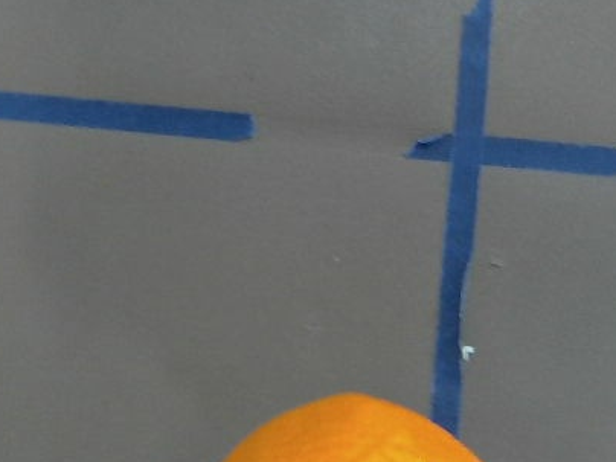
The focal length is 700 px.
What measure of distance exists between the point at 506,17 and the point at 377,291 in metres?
0.103

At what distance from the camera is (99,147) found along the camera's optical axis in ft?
0.791

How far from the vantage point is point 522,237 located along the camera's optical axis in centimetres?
23.6

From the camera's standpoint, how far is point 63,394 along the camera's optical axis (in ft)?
0.786

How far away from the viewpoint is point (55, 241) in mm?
241

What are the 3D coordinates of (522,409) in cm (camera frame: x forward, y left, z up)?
(23.4, -7.0, -5.8)

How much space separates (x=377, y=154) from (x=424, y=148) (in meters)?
0.016

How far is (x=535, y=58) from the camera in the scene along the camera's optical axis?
0.237 meters

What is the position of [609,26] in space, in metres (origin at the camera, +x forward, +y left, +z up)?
(0.236, -0.102, 0.069)

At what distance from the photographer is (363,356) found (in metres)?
0.236

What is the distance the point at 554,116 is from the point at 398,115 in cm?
5.2

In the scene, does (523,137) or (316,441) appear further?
(523,137)

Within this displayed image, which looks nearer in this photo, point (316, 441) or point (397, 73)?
point (316, 441)

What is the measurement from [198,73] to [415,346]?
4.65 inches

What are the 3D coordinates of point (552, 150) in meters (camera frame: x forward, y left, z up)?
(0.236, -0.082, 0.027)

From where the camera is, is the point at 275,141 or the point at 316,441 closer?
the point at 316,441

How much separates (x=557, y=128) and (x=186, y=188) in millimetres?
126

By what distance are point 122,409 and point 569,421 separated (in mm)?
147

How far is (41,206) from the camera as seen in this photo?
0.241 meters

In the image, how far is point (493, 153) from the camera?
0.776 ft

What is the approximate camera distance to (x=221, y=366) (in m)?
0.238
